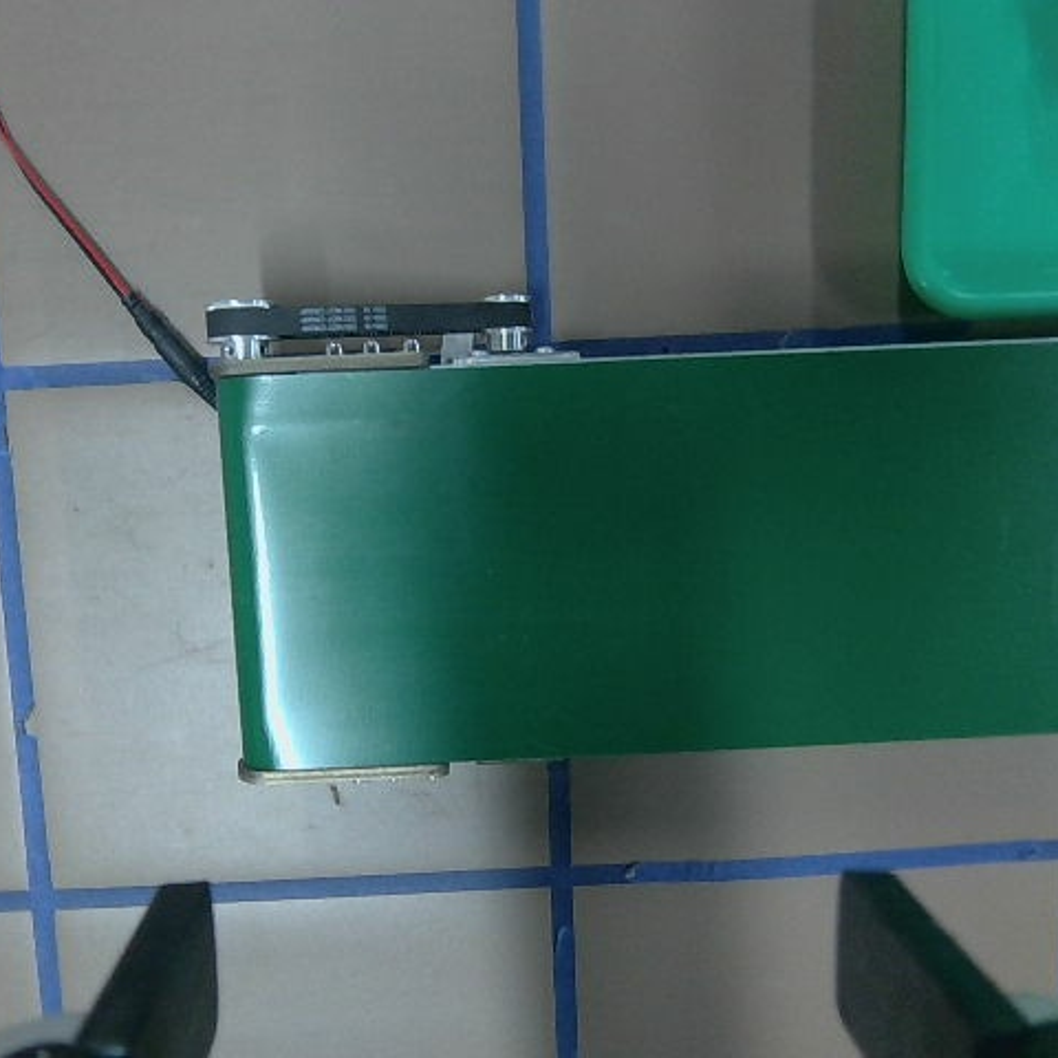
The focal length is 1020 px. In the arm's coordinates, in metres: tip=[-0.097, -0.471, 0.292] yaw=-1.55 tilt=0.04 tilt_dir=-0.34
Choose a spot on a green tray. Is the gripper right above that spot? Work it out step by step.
Green tray: at (1021, 155)
Where the gripper would land: (468, 642)
Offset right in the image ≈ 0.239 m
Offset up in the image ≈ 0.189 m
Image right, in the arm's axes = (cos(yaw), sin(yaw)) = (cos(-1.55), sin(-1.55)) = (0.021, -1.000)
Image up, in the arm's axes = (-sin(yaw), cos(yaw)) = (1.000, 0.021)
Move = offset right · image right + offset up · image up = 0.239 · (0.021, -1.000) + 0.189 · (1.000, 0.021) = (0.194, -0.235) m
Target = tip + move = (-0.097, -0.471) + (0.194, -0.235) = (0.097, -0.706) m
Length of the move = √(0.194² + (-0.235)²) = 0.305 m
Lined up (within 0.02 m)? 0.305 ≥ 0.02, so no
